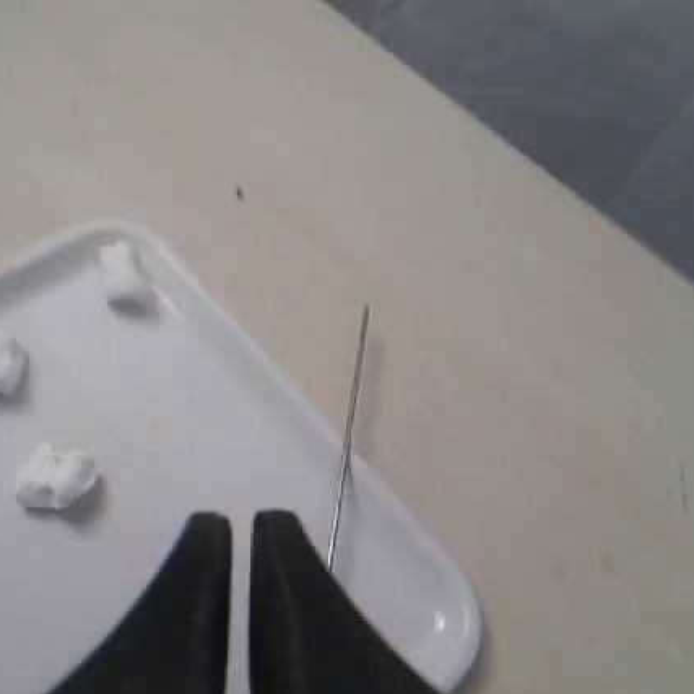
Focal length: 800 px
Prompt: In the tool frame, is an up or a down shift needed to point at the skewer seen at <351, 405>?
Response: The gripper should go down.

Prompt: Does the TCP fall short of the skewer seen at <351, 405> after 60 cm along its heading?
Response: nope

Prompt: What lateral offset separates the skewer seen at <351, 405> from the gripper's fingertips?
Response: Just about 0.054 m right.

